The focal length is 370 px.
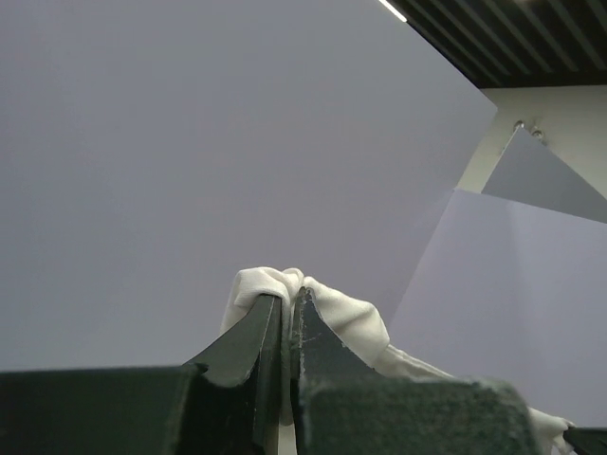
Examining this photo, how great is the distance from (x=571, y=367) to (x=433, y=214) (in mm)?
485

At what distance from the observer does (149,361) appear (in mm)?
775

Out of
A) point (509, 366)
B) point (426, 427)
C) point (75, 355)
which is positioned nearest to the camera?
point (426, 427)

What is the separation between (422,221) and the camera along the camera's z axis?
41.32 inches

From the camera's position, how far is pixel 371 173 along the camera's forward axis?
88.8 centimetres

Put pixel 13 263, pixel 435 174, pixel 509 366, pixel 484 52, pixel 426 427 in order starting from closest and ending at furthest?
pixel 426 427 → pixel 13 263 → pixel 509 366 → pixel 435 174 → pixel 484 52

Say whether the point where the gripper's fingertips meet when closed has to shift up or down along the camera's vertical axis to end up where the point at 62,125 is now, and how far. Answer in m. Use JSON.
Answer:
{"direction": "up", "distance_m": 0.183}

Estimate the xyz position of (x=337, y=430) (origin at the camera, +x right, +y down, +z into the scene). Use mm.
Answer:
(2, 17, 31)

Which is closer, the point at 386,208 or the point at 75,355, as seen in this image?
the point at 75,355

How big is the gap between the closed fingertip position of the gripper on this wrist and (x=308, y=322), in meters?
0.048

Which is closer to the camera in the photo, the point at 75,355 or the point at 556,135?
the point at 75,355

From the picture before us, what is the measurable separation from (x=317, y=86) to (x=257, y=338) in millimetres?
713

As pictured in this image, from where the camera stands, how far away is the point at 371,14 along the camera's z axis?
2.401 ft

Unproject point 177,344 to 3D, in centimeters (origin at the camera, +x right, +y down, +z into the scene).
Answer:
(-28.5, 24.7, 79.6)

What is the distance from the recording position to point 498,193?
105.4 cm

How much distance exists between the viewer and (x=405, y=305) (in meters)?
1.124

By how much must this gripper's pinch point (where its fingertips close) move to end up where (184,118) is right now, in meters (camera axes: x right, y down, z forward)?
(-0.206, -0.216, 0.483)

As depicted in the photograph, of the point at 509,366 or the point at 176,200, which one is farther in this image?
the point at 509,366

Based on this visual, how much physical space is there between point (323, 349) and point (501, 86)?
4.695 m

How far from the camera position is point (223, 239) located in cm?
75.4

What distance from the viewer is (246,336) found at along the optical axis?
0.090 meters

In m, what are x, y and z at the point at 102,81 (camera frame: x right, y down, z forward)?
(-0.313, -0.226, 0.553)

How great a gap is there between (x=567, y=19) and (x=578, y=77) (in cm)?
69.9

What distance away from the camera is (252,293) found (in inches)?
5.02

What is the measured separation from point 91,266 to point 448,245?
88.3 cm

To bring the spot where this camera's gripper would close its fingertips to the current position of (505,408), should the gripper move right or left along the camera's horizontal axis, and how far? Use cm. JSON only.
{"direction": "right", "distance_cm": 2.5}

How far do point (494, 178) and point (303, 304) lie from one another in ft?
3.474
